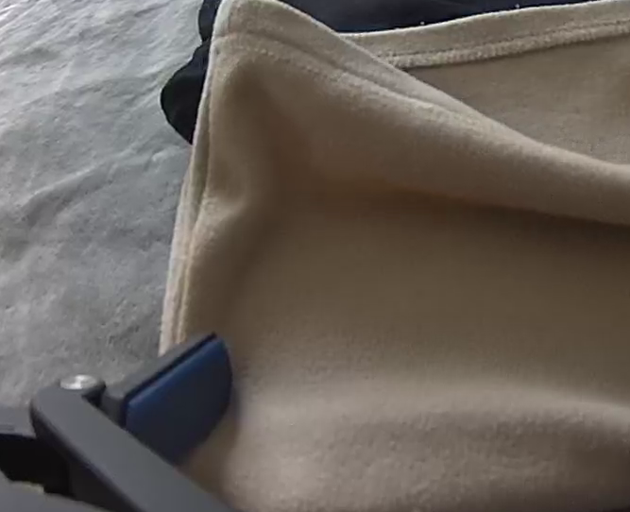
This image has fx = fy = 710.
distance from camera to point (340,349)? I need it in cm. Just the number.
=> 15.1
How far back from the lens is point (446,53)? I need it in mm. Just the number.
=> 202
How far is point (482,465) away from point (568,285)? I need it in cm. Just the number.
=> 4.7
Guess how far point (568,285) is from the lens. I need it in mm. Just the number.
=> 147
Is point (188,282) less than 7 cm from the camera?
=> no
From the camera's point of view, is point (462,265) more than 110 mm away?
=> yes
